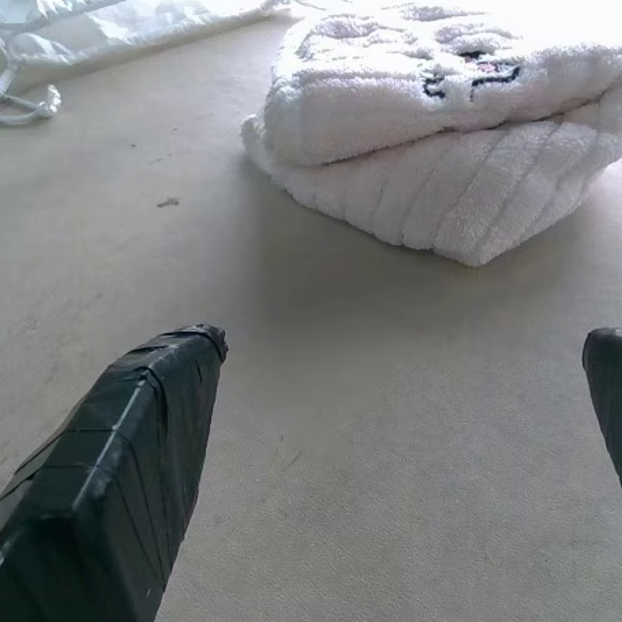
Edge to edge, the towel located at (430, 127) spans 0.121m.
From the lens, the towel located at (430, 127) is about 0.183m away.
